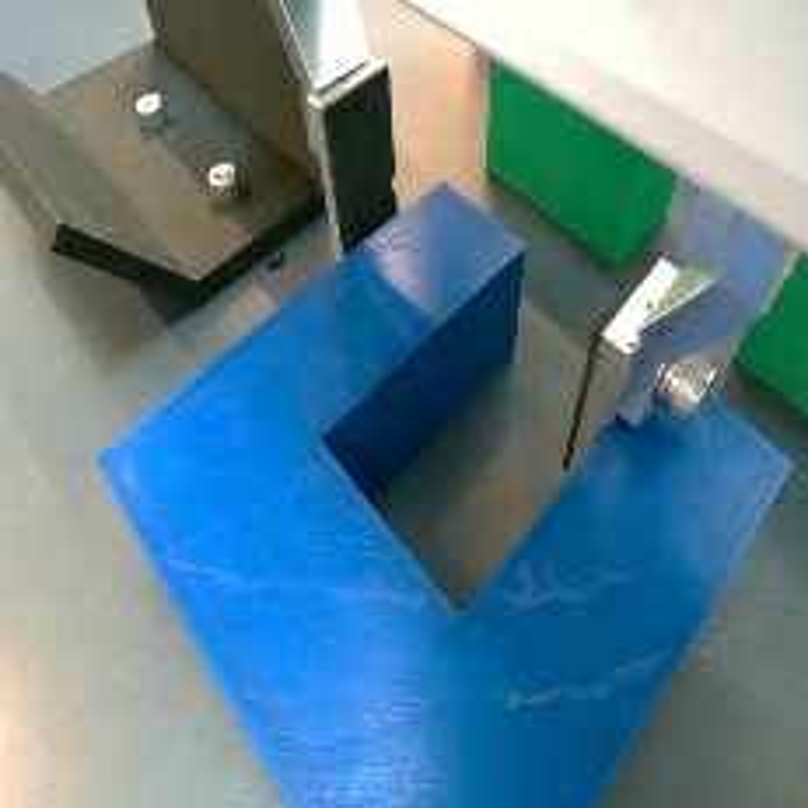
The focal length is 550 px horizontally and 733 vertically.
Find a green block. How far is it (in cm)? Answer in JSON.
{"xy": [592, 183], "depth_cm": 17.0}
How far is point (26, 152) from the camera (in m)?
0.152
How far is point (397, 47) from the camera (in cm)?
24.3
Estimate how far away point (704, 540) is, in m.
0.108
